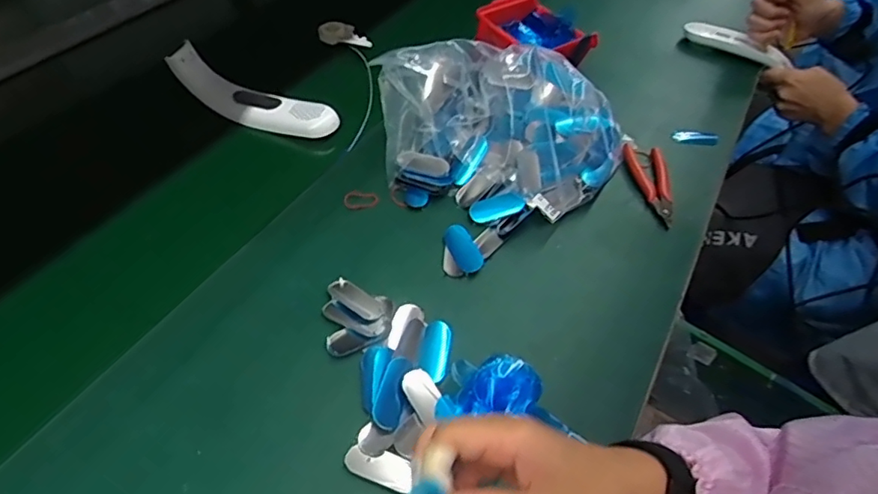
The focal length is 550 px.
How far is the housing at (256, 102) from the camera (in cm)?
65.3
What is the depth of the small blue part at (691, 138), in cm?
73.2
